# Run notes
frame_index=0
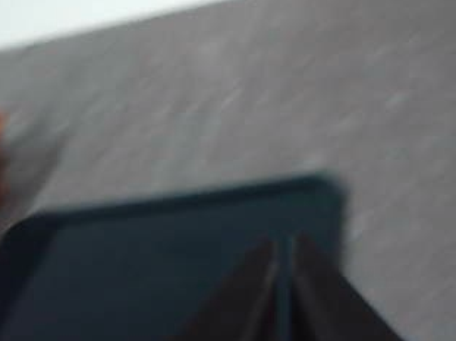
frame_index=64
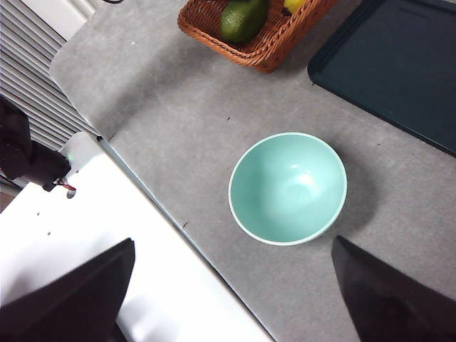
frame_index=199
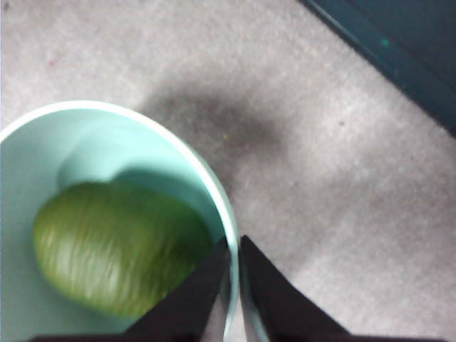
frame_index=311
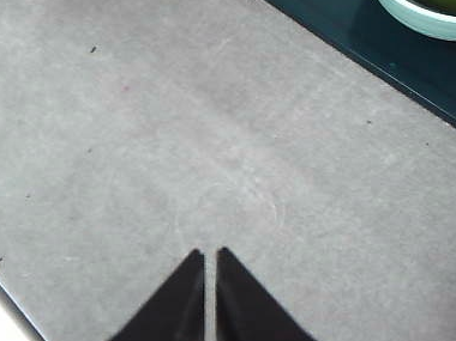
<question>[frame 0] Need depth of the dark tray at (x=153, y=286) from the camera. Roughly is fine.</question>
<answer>43 cm.</answer>
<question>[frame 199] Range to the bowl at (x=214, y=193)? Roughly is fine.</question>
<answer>11 cm.</answer>
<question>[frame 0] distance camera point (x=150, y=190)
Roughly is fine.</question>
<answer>51 cm.</answer>
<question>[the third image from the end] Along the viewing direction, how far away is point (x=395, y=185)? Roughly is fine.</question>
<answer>33 cm.</answer>
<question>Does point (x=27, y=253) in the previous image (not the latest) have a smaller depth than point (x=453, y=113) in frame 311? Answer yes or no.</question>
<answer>Yes.</answer>
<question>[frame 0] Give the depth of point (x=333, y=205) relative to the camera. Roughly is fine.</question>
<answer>42 cm.</answer>
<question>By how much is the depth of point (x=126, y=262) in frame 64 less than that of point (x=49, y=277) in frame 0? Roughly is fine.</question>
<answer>37 cm.</answer>
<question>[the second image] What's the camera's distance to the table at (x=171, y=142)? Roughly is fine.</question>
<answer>48 cm.</answer>
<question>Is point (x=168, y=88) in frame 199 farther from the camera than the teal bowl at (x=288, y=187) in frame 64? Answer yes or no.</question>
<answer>No.</answer>
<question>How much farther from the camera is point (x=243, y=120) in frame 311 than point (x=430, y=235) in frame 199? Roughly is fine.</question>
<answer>19 cm.</answer>
